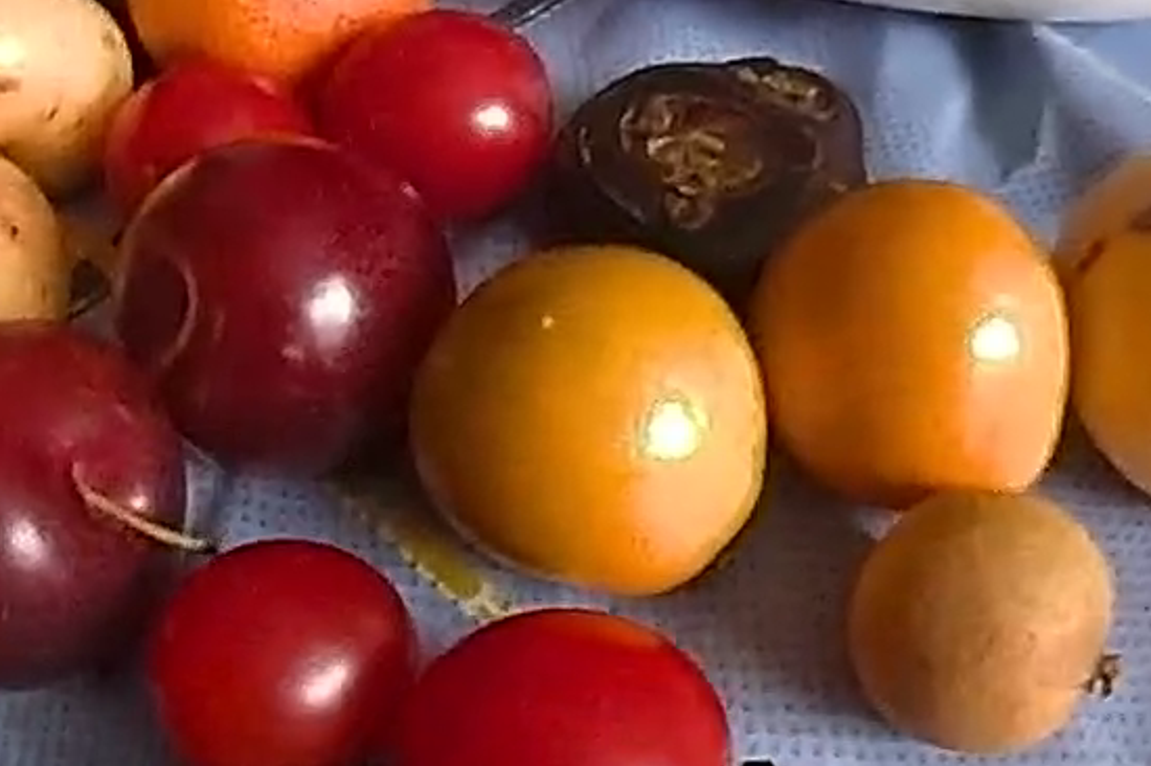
Query: Suppose someone rolled the apple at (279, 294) directly at the orange at (593, 444). Would it head toward the left or right of the photo?
A: left
B: right
Result: B
Query: Turn this picture through a half turn: is the apple then on the left or right of it?
A: right
B: left
Result: A
